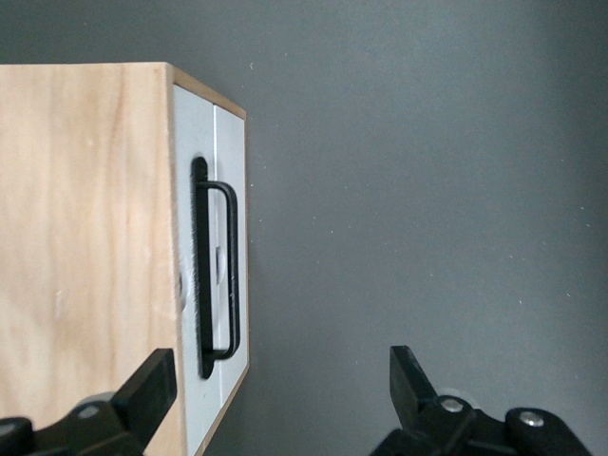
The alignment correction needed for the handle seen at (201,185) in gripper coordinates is 8.0 centimeters left and 8.8 centimeters up.
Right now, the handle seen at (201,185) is 20.0 centimeters from the gripper tips.
